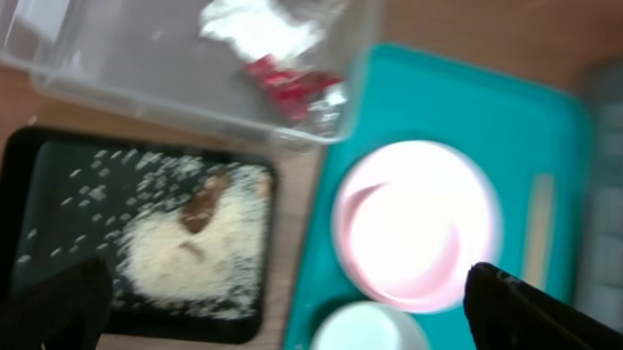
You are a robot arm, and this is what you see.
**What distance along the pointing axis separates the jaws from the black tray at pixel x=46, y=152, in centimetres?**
roughly 27.6 centimetres

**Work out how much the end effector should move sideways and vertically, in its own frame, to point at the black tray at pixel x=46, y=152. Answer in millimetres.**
259 millimetres to the left, 106 millimetres down

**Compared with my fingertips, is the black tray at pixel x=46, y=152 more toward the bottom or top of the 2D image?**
top

